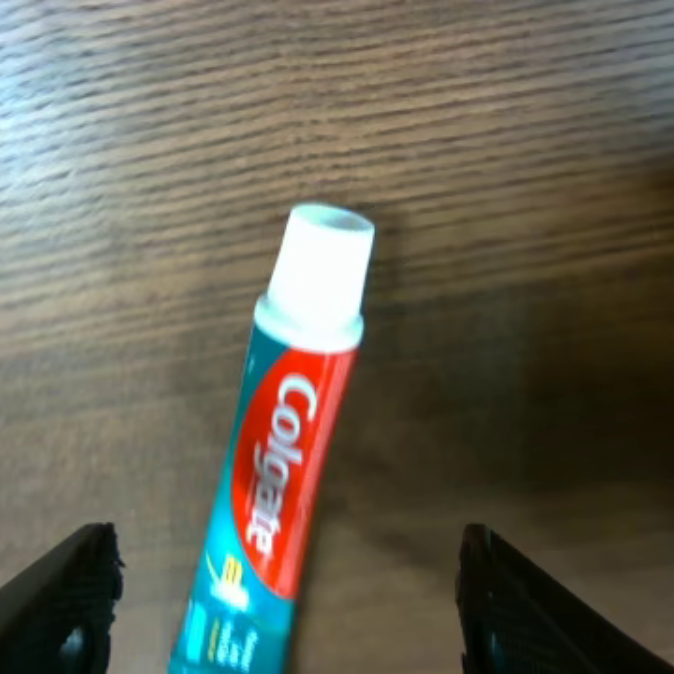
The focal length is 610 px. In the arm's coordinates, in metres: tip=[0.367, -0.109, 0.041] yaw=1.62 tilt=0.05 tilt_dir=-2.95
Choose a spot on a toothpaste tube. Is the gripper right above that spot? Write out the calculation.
Toothpaste tube: at (309, 326)
Where the gripper would land: (290, 439)
Gap right in the image ≈ 0.003 m
Gap up in the image ≈ 0.025 m
Image right, in the arm's axes = (cos(yaw), sin(yaw)) = (cos(1.62), sin(1.62)) = (-0.049, 0.999)
Image up, in the arm's axes = (-sin(yaw), cos(yaw)) = (-0.999, -0.049)
Move = gap right · image right + gap up · image up = 0.003 · (-0.049, 0.999) + 0.025 · (-0.999, -0.049) = (-0.025, 0.002) m
Goal = tip + move = (0.367, -0.109) + (-0.025, 0.002) = (0.342, -0.107) m
Length of the move = √((-0.025)² + 0.002²) = 0.025 m
Lined up (within 0.02 m)? 0.025 ≥ 0.02, so no
